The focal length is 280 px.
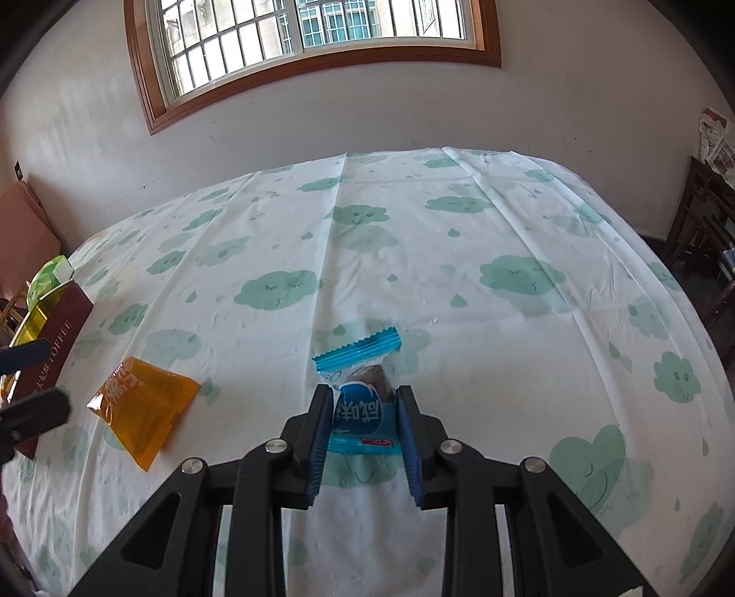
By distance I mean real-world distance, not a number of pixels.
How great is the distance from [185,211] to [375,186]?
33.2 centimetres

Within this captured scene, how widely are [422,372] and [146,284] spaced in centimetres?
30.9

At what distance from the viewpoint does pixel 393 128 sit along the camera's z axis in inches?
35.70

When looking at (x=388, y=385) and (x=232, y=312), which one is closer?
(x=388, y=385)

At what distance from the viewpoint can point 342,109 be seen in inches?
33.96

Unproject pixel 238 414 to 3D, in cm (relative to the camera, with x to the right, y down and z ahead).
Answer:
(-6.9, 5.4, 14.0)

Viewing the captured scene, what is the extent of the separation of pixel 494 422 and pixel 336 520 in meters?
0.087

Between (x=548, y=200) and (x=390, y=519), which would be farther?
(x=548, y=200)

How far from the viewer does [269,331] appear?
0.180 metres

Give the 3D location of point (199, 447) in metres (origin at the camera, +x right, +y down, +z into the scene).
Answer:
(-0.091, 0.073, 0.128)

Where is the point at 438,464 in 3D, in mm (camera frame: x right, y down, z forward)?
(23, 43, 74)

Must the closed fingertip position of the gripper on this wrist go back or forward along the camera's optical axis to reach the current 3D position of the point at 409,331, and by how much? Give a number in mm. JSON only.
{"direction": "forward", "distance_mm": 37}

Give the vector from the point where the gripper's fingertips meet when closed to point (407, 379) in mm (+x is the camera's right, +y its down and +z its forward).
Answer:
(23, -4, 15)

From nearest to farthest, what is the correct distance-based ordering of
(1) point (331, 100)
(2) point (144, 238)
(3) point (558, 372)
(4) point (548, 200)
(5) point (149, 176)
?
(3) point (558, 372)
(4) point (548, 200)
(2) point (144, 238)
(1) point (331, 100)
(5) point (149, 176)

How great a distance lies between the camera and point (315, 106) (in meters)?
0.852

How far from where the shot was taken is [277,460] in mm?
71

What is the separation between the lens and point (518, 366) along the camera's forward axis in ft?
0.454

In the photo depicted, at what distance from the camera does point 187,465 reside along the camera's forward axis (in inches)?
2.47

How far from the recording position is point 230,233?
29.2 cm

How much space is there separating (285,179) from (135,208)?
4.710 feet

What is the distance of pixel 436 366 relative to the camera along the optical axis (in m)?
0.148

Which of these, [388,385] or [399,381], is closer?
[388,385]

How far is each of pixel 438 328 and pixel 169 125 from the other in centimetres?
145.1

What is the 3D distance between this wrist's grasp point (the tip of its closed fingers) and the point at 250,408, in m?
0.066

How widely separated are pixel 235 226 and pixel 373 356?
272 mm

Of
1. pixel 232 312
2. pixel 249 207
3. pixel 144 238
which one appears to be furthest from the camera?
pixel 144 238

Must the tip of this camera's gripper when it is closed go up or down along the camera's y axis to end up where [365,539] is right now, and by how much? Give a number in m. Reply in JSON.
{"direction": "down", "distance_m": 0.057}
